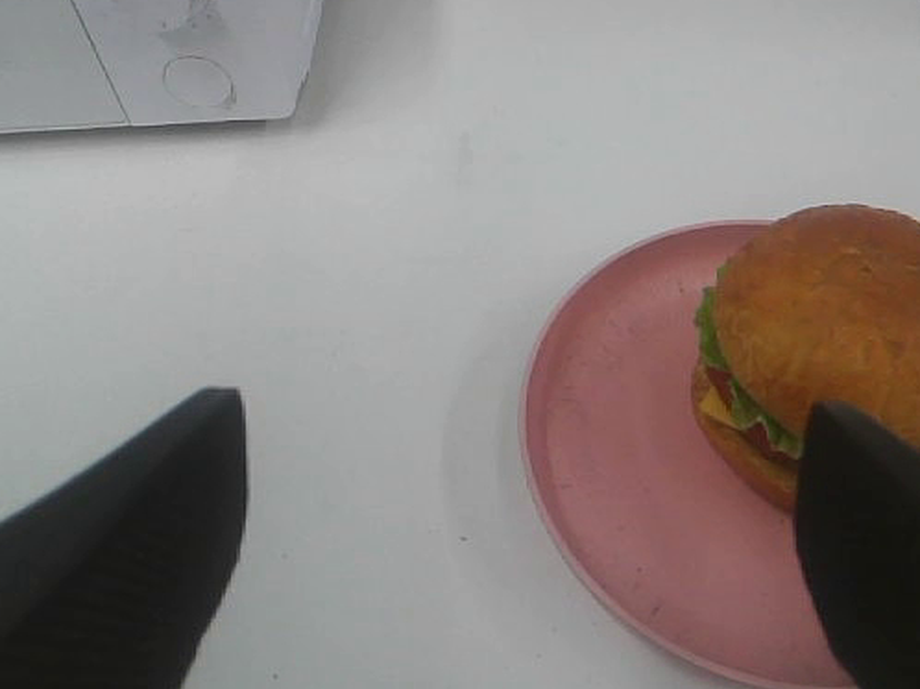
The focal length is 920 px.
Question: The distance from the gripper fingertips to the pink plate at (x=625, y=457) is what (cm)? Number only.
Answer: 24.5

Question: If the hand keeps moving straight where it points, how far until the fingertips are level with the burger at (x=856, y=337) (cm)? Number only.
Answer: 15.3

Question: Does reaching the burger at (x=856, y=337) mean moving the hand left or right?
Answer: right

